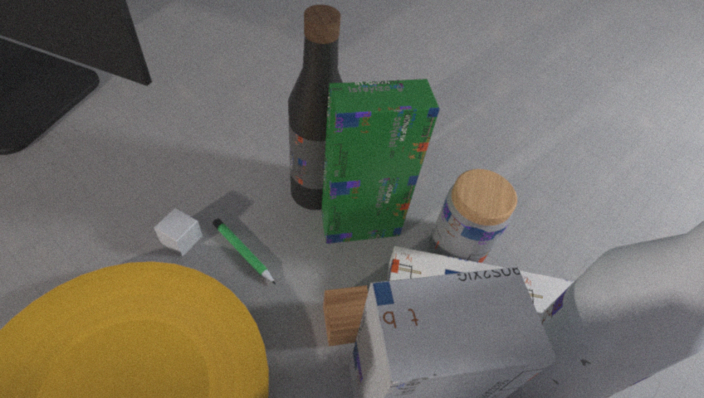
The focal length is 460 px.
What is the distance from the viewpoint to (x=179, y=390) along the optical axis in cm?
40.4

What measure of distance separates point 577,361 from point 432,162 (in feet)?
1.075

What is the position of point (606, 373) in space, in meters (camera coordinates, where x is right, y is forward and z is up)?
(0.171, 0.309, -0.117)

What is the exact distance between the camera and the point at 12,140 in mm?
550

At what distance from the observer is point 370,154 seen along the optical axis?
15.90 inches

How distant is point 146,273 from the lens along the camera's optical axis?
0.451 metres

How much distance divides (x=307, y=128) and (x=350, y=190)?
0.233ft

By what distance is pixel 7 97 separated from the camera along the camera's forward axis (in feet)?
1.941

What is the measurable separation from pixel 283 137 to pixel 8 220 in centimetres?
31.8

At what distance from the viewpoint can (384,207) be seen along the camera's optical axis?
474 millimetres

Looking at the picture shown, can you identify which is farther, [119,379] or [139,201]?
[139,201]

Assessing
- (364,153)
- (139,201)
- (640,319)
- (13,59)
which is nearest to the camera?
(640,319)

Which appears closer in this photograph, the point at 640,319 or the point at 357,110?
the point at 640,319

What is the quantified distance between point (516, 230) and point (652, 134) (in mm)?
302

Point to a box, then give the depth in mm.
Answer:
(374, 156), 406 mm

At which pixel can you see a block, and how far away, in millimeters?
(178, 231), 470 millimeters

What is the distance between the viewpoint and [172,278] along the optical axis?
452 millimetres

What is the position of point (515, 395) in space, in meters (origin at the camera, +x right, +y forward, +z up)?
(0.145, 0.409, -0.175)

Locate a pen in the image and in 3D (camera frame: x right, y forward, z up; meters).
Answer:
(242, 249), at (-0.116, 0.488, -0.054)

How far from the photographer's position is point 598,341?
29.6 cm
